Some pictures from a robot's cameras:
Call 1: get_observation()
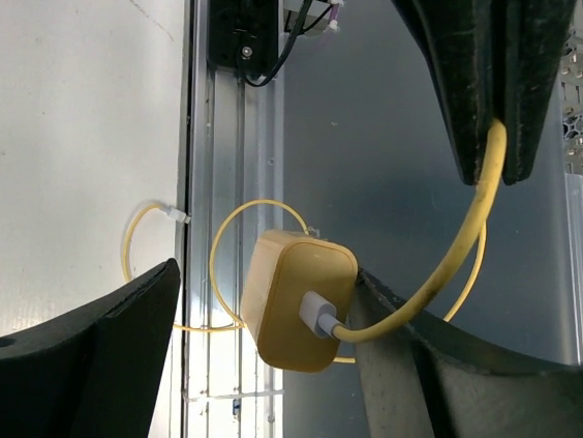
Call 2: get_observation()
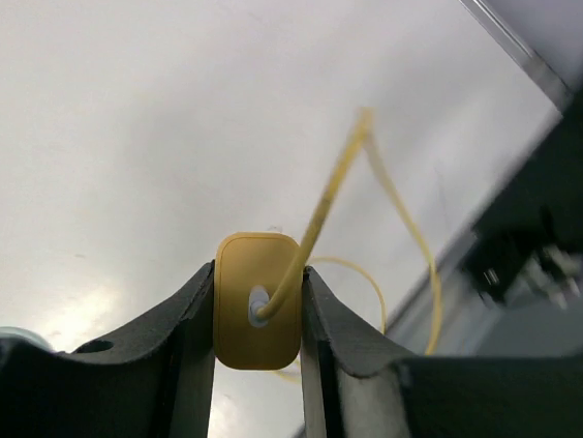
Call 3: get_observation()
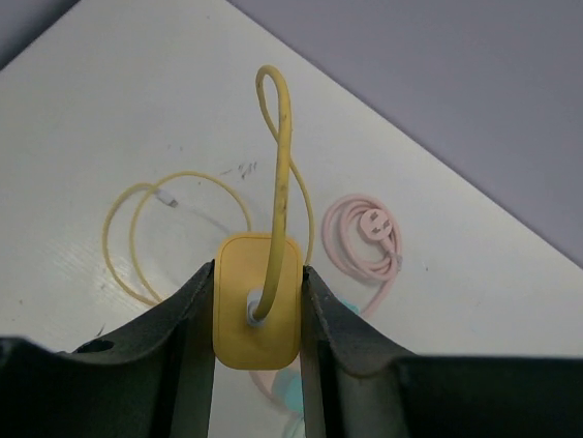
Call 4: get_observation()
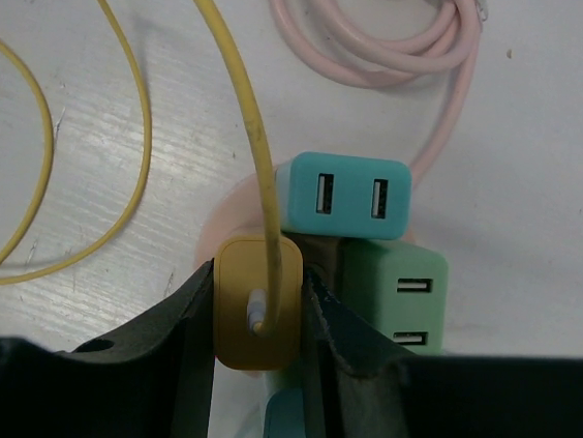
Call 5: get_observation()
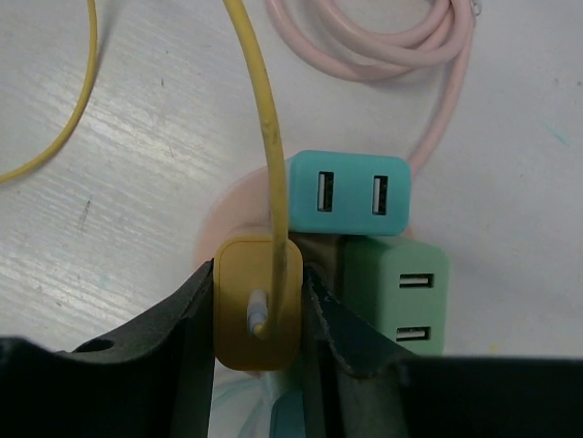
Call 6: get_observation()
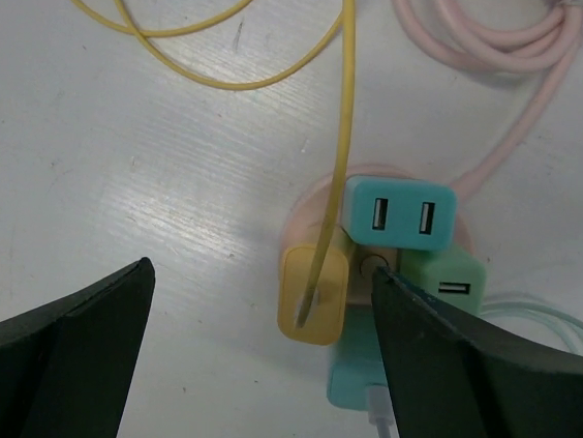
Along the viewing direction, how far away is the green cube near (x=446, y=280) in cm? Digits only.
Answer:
16.1
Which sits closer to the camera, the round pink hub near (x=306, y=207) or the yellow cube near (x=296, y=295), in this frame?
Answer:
yellow cube
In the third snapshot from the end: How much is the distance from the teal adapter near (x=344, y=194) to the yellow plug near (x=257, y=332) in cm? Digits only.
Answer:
5.2
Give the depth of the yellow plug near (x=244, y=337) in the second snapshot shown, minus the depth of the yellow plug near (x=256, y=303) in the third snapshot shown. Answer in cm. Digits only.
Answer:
-4.4
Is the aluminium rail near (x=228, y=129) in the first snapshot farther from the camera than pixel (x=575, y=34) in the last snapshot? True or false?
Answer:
true
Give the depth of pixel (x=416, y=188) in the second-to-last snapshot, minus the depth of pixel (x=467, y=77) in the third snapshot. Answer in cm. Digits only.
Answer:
-21.5
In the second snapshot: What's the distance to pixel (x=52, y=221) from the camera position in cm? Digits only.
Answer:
39.0
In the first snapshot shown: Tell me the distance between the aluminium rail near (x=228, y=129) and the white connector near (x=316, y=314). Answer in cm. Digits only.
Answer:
29.9
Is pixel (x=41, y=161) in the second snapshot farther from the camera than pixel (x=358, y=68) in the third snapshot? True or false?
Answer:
false
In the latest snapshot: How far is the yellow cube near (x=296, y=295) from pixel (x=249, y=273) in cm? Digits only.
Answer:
8.4
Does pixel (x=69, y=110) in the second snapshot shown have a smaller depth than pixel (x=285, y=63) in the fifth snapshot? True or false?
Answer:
false
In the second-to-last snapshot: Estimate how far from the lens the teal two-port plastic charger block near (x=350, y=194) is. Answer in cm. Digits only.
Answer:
13.2
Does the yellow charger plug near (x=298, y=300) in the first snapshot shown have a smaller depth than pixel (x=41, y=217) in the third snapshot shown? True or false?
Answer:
true
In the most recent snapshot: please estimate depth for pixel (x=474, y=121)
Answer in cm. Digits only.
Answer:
22.0
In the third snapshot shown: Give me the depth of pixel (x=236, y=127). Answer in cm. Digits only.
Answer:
45.2
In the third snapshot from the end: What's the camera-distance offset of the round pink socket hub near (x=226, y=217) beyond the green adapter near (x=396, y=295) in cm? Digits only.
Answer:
5.7
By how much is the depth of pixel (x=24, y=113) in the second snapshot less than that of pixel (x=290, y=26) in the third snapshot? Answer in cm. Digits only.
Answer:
7.2
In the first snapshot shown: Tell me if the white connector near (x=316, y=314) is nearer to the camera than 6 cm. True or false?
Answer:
false
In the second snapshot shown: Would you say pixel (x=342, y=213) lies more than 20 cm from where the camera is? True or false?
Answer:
true
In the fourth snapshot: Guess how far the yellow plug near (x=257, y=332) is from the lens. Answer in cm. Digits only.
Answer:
12.3
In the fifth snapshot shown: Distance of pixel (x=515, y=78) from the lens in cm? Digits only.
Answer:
21.0
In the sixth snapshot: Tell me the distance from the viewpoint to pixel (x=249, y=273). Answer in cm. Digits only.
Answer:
24.3
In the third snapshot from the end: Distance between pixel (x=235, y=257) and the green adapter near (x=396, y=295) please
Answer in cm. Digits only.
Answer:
5.6
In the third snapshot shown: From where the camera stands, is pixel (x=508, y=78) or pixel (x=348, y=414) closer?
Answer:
pixel (x=348, y=414)
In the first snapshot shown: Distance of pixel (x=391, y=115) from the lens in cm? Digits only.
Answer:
45.9
